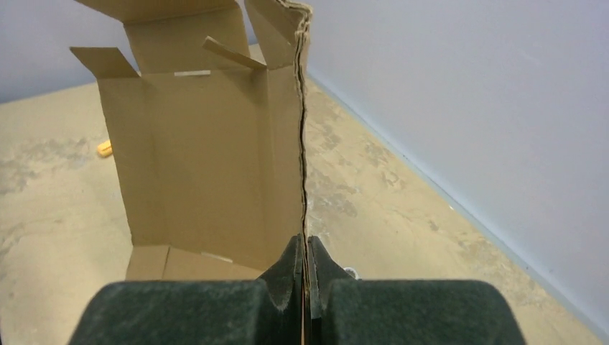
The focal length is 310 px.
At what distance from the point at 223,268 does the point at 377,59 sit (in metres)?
0.53

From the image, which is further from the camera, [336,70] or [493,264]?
[336,70]

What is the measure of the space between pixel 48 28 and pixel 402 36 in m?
0.70

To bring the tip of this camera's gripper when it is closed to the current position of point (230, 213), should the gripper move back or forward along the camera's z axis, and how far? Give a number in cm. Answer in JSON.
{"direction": "forward", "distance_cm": 28.4}

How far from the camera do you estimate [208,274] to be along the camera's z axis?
0.44 m

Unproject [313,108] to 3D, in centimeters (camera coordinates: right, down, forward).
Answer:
(0.7, -16.7, 76.1)

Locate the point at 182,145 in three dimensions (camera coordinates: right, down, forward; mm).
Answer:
(-171, -42, 417)

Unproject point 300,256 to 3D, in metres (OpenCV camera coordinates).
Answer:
(-0.004, 0.028, 0.109)

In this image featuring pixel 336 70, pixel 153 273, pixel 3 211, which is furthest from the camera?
pixel 336 70

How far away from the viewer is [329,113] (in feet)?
2.48

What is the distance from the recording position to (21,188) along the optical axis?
20.53 inches

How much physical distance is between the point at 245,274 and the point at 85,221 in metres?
0.29

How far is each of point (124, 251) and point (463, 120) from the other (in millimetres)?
624

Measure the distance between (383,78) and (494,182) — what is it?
0.31m

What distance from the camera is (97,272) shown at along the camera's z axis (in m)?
0.46

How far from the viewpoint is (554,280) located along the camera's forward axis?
55.3 centimetres

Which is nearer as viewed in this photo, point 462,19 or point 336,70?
point 462,19

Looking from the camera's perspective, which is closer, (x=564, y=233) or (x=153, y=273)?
(x=153, y=273)

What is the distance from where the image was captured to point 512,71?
0.48 m

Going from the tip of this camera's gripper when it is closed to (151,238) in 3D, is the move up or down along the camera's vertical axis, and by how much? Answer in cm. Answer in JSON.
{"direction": "down", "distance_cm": 6.7}

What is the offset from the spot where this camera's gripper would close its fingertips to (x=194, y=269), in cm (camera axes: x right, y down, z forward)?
(-16.4, 10.7, 29.7)

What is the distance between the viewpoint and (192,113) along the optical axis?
39.9 cm

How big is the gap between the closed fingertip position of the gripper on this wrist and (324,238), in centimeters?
40.3

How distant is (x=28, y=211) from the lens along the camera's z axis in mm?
498

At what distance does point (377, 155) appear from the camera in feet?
2.26

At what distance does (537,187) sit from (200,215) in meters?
0.55

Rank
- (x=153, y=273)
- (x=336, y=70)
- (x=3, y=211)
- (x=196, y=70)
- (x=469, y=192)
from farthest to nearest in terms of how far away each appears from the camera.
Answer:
(x=336, y=70)
(x=469, y=192)
(x=3, y=211)
(x=153, y=273)
(x=196, y=70)
